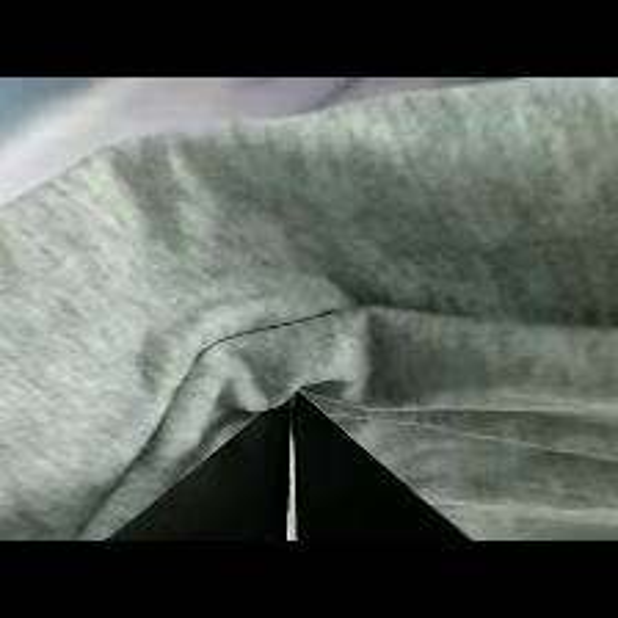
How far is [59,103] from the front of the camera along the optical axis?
13.0cm

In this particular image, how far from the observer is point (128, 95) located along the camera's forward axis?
0.452ft

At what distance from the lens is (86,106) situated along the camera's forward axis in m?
0.133

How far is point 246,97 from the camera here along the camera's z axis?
0.157 metres

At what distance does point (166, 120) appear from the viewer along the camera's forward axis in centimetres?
14.4
